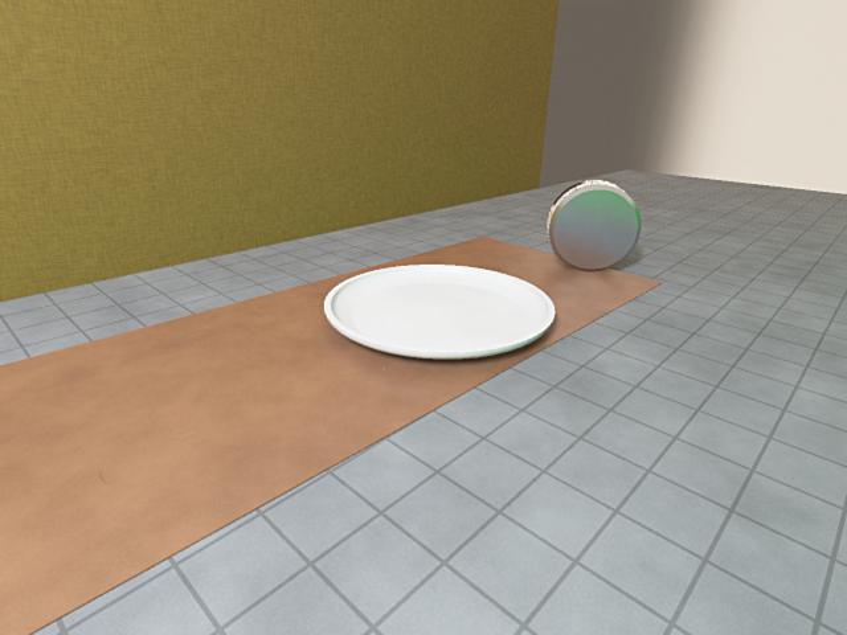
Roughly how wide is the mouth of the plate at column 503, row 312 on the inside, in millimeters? 165
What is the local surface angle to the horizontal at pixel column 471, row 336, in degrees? 0
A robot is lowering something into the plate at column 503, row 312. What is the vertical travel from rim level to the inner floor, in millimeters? 11
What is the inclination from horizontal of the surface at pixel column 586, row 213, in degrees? 90
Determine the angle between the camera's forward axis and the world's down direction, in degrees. 66
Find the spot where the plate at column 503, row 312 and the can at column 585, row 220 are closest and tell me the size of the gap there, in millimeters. 79
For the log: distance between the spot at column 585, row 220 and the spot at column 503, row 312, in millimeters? 152
